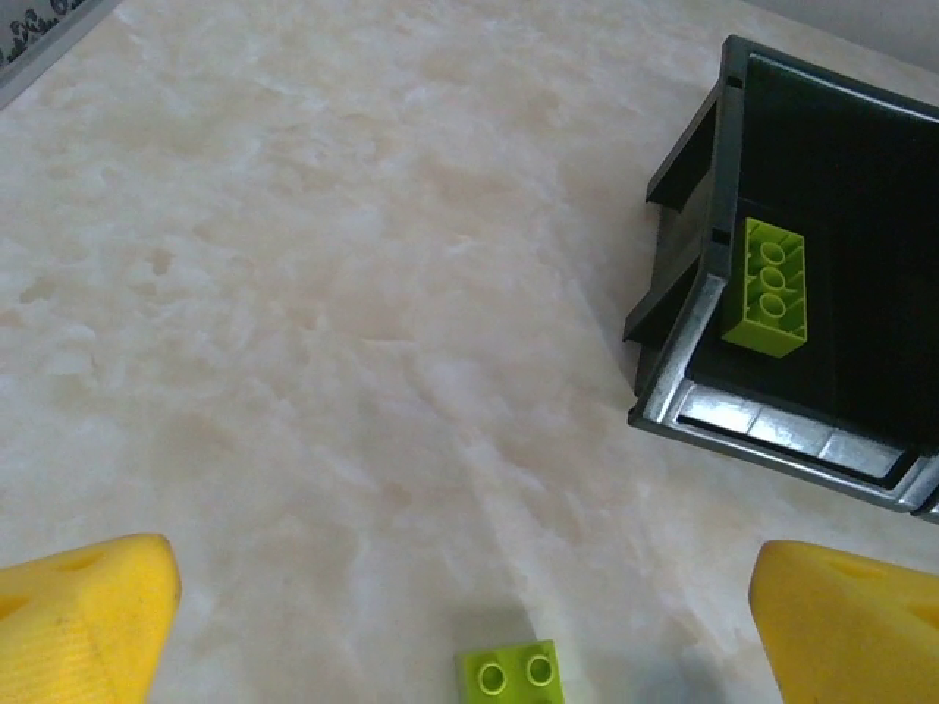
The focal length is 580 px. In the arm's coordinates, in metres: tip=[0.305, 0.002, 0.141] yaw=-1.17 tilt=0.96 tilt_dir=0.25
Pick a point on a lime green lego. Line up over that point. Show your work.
Lime green lego: at (765, 299)
Going straight down, the gripper lands at: (389, 618)
Offset right in the image ≈ 0.165 m
Offset up in the image ≈ 0.138 m
Image right, in the arm's axes = (cos(yaw), sin(yaw)) = (cos(-1.17), sin(-1.17)) = (0.390, -0.921)
Image up, in the arm's axes = (-sin(yaw), cos(yaw)) = (0.921, 0.390)
Move = offset right * image right + offset up * image up = 0.165 * (0.390, -0.921) + 0.138 * (0.921, 0.390) = (0.191, -0.098) m
Goal = tip + move = (0.305, 0.002) + (0.191, -0.098) = (0.496, -0.096) m
Distance to move = sqrt(0.191^2 + (-0.098)^2) = 0.215 m
Lined up to begin with (within 0.02 m)? 0.215 >= 0.02, so no
